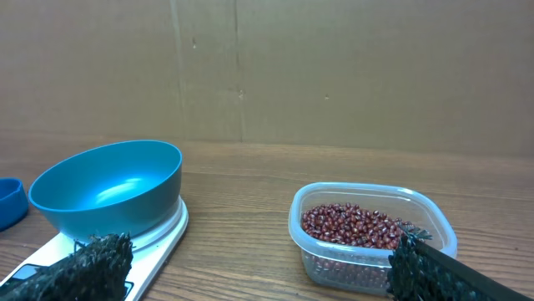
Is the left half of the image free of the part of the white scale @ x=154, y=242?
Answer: No
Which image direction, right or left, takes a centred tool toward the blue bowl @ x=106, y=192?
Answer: Left
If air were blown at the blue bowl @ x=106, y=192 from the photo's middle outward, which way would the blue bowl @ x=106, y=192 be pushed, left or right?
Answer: Left
